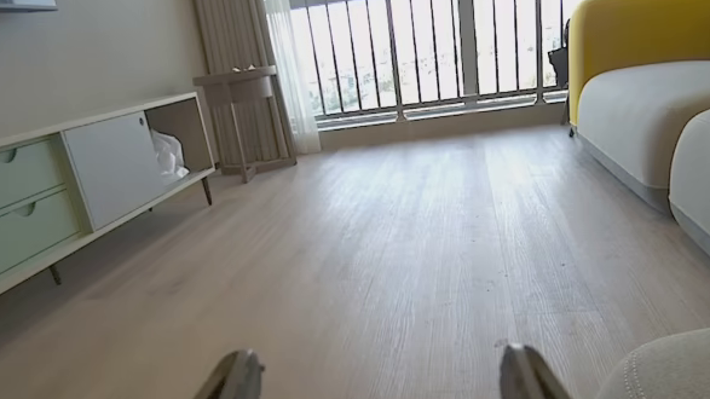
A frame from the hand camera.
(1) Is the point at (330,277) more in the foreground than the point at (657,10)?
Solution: yes
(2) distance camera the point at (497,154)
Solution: about 9.0 feet
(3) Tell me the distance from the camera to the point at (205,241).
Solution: about 6.9 feet
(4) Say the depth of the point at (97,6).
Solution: about 8.2 feet
